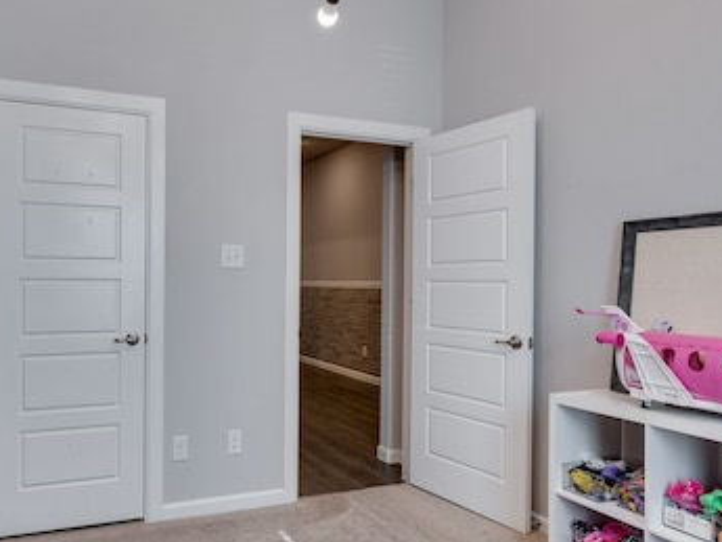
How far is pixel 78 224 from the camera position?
2.56m

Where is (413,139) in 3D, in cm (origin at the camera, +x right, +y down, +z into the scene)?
(27, -78, 356)

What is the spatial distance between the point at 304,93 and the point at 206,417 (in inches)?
72.2

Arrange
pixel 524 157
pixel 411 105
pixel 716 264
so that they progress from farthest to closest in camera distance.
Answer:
pixel 411 105 → pixel 524 157 → pixel 716 264

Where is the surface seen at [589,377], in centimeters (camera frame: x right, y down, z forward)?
(98, 48, 283)

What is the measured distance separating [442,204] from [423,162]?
303mm

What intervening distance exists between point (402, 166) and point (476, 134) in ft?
3.17

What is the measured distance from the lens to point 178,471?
2.78 m

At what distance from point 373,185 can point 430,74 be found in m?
2.94

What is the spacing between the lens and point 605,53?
2.82m

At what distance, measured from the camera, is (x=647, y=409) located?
88.8 inches

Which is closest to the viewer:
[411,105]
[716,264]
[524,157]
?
[716,264]

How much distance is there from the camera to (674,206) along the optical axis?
257cm

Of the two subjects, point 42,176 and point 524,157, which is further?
point 524,157

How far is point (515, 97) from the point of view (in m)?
3.23

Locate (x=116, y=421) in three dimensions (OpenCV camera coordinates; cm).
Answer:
(-121, 74, 263)

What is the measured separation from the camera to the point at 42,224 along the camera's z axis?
2.48 meters

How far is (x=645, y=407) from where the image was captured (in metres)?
2.28

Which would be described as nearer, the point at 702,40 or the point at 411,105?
the point at 702,40

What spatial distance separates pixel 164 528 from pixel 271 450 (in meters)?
0.68

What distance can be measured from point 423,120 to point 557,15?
34.6 inches

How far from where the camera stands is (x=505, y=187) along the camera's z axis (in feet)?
9.87

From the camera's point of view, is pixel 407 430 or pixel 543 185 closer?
pixel 543 185
